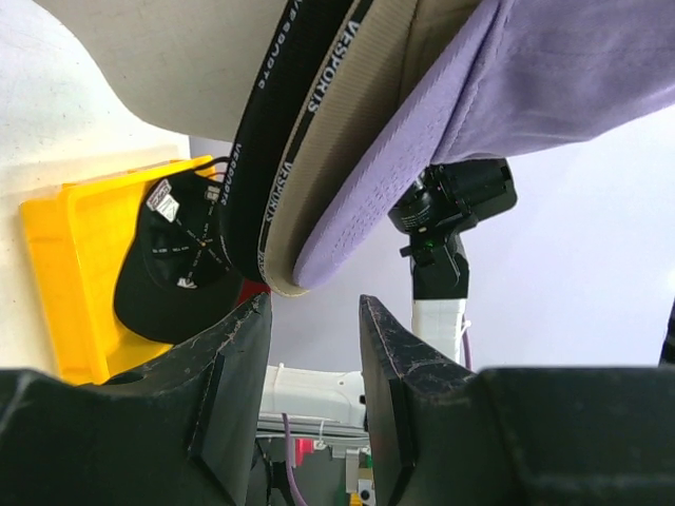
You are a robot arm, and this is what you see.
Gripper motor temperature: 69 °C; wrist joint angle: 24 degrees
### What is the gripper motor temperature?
The gripper motor temperature is 69 °C.

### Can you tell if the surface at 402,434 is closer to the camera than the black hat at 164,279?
Yes

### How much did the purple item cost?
Can't tell from the photo.

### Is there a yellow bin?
Yes, there is.

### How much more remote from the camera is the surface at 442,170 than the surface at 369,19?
29.5cm

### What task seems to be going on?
The robot seems to be sorting or moving caps.

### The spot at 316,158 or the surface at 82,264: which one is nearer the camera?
The spot at 316,158

